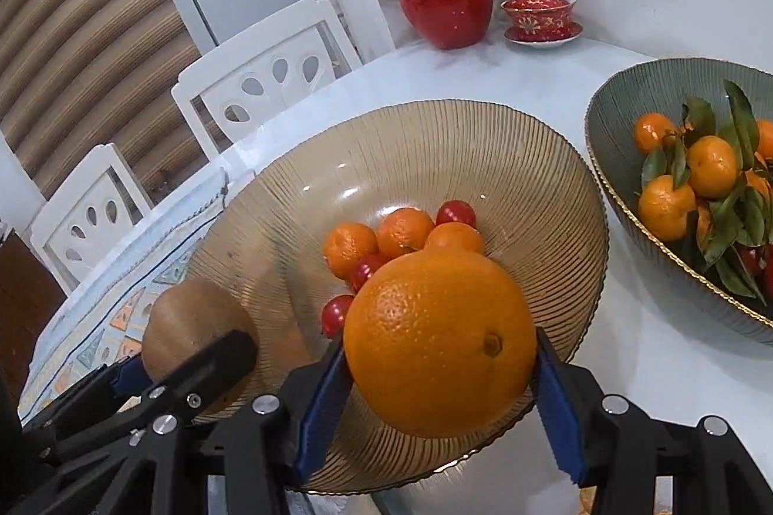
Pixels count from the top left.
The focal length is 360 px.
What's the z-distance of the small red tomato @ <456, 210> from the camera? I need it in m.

0.243 metres

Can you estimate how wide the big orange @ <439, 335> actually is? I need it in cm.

5.6 centimetres

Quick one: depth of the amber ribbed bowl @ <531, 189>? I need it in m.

0.231 metres

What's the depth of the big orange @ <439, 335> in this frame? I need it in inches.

3.7 inches

